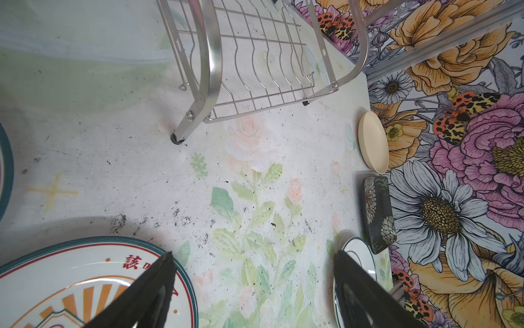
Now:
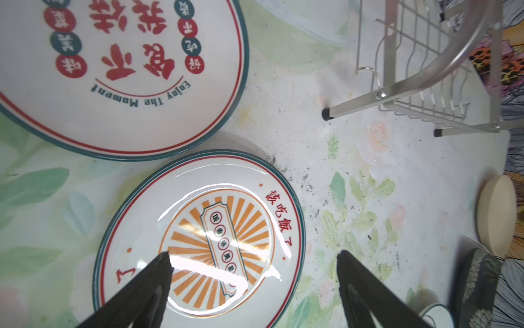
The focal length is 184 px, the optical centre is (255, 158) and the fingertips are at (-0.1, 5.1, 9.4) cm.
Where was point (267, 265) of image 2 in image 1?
out of view
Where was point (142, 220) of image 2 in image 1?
out of view
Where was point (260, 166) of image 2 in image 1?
[93, 245]
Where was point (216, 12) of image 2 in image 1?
out of view
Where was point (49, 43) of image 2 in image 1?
out of view
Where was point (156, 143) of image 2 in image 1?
out of view
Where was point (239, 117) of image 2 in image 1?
[43, 197]
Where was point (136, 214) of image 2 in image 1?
out of view
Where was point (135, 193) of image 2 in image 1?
out of view
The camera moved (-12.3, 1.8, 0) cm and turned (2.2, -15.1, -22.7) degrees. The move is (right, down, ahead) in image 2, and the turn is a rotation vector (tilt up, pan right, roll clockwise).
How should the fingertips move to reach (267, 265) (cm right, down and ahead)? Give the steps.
Same point in image 1: out of view, so can't triangulate
Depth by eye ≈ 22.0 cm
Right of the camera ≈ 1.4 cm
Down from the camera ≈ 12.0 cm
Offset = (right, down, depth) - fingertips = (1.4, 12.0, 22.0) - (-0.1, 5.1, 9.4) = (1.5, 6.9, 12.6) cm
If I closed now, would that point be between the fingertips? no
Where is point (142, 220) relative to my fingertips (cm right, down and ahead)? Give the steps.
Same point in image 1: out of view, so can't triangulate
Depth by eye ≈ 16.0 cm
Right of the camera ≈ -9.8 cm
Down from the camera ≈ 5.1 cm
Offset = (right, down, depth) - fingertips = (-9.8, 5.1, 16.0) - (-0.1, 5.1, 9.4) = (-9.7, 0.0, 6.6) cm
If I closed now, would that point be between the fingertips? no
